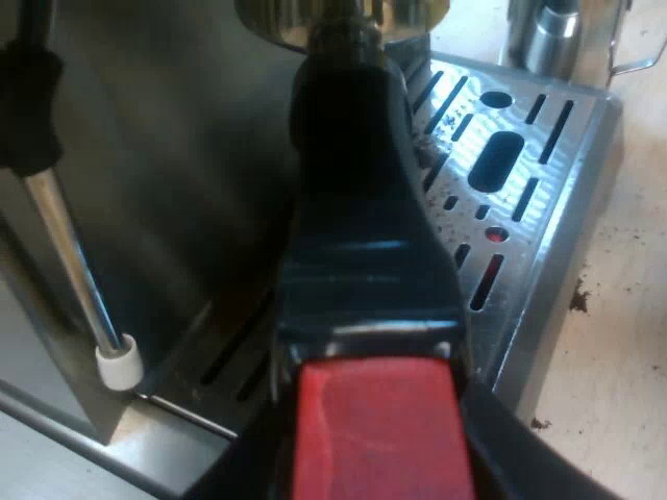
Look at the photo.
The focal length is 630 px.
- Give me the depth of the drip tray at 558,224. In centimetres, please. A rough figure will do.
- Close to 30 cm.
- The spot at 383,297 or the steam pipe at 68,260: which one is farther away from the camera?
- Probably the steam pipe at 68,260.
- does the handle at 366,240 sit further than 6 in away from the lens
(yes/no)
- no
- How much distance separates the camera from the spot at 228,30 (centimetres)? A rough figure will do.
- Depth: 22 cm.
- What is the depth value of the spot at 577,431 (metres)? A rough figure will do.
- Looks like 0.28 m.
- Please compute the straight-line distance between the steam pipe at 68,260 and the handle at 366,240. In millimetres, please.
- Close to 114 mm.
